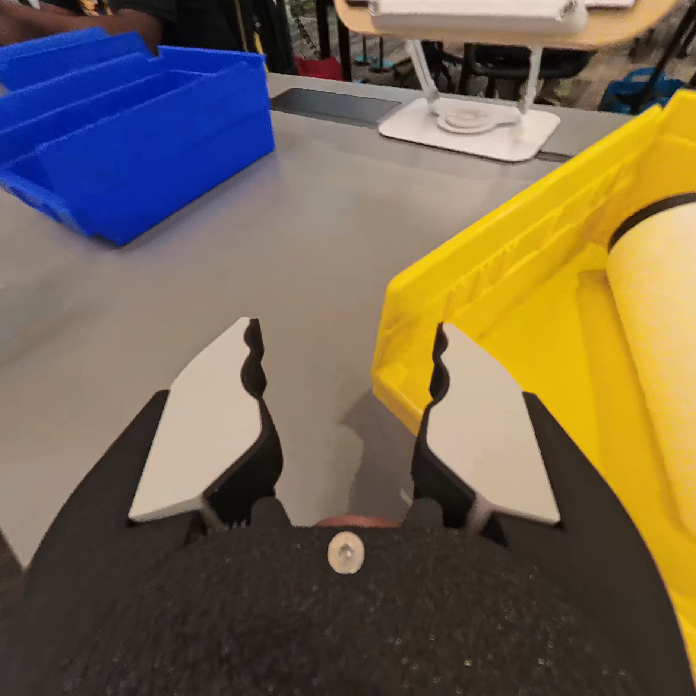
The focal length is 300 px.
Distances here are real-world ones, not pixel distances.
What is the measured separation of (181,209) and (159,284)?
0.440 ft

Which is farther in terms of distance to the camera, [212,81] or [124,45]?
[124,45]

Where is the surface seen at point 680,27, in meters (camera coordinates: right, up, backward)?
(1.181, 1.136, -1.040)

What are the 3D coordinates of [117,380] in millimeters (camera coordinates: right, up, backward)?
(-175, -25, -230)

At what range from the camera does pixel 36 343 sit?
25.9 centimetres

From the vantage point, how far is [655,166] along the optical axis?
0.226m

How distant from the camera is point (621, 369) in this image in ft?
0.661

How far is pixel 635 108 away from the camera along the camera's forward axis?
1.228 metres

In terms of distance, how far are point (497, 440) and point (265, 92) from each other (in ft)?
1.632

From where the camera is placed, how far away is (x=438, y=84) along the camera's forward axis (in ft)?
7.923

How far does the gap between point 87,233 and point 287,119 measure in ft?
1.264

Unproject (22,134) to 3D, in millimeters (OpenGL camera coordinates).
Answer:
(-393, 260, -364)

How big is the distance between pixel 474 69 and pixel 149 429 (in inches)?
74.08

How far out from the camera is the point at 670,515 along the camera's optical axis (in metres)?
0.154

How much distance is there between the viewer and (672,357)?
165 millimetres

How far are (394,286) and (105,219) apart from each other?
0.338m

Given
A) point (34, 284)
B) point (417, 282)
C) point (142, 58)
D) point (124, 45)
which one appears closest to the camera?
point (417, 282)

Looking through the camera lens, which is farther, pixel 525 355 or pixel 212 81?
pixel 212 81

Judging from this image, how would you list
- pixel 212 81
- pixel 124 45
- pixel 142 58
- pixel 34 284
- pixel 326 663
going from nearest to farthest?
pixel 326 663 → pixel 34 284 → pixel 212 81 → pixel 142 58 → pixel 124 45

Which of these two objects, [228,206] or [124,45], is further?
[124,45]

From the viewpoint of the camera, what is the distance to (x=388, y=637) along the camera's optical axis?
0.135 ft

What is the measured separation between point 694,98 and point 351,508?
345 mm

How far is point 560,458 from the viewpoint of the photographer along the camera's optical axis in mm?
69
